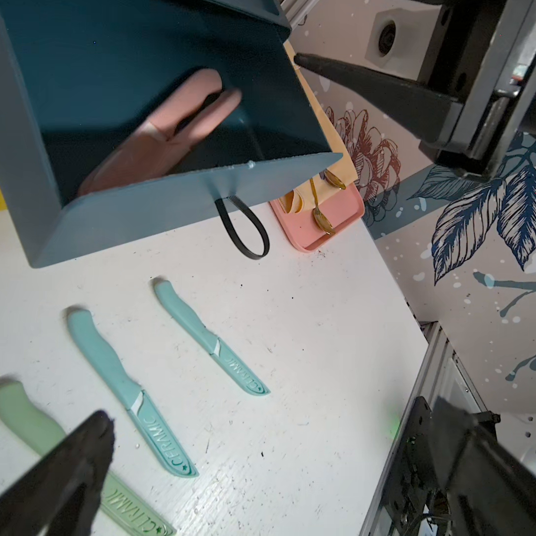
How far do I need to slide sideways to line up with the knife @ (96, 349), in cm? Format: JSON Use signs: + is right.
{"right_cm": -14.8}
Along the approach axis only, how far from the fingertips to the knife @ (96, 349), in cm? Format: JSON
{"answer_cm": 14.4}
